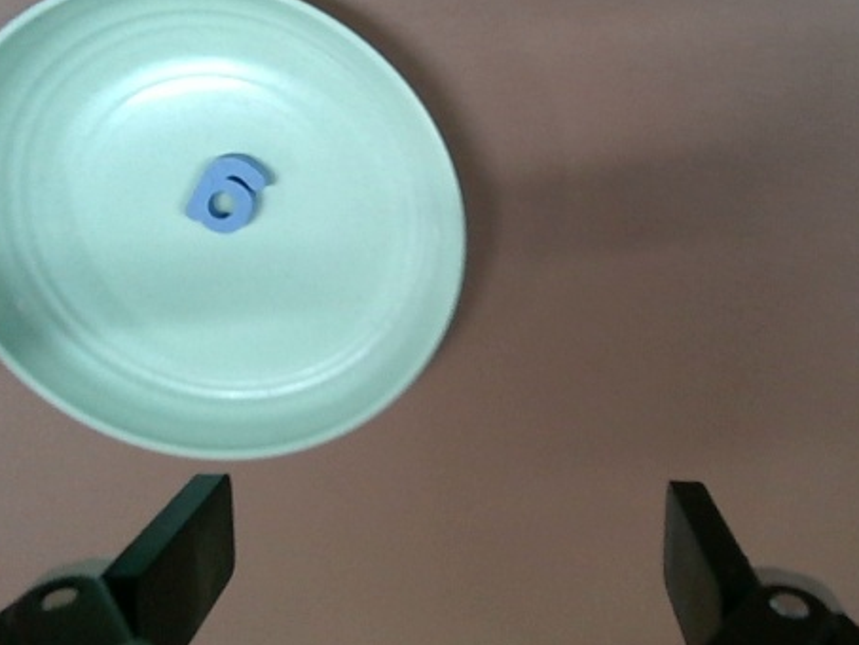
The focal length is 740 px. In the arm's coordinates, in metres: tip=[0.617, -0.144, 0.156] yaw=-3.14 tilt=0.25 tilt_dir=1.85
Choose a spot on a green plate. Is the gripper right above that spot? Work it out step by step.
Green plate: at (190, 336)
Spot straight below the gripper: (445, 280)
Error right in the image ≈ -0.113 m
Error up in the image ≈ -0.030 m
Image right, in the arm's axes = (cos(yaw), sin(yaw)) = (cos(-3.14), sin(-3.14)) = (-1.000, -0.002)
Image up, in the arm's axes = (-sin(yaw), cos(yaw)) = (0.002, -1.000)
Move = error right * image right + error up * image up = -0.113 * (-1.000, -0.002) + (-0.030) * (0.002, -1.000) = (0.113, 0.030) m
Target = tip + move = (0.617, -0.144) + (0.113, 0.030) = (0.730, -0.114) m
Length of the move = sqrt(0.113^2 + 0.030^2) = 0.117 m
Lined up (within 0.02 m)? 0.117 >= 0.02, so no
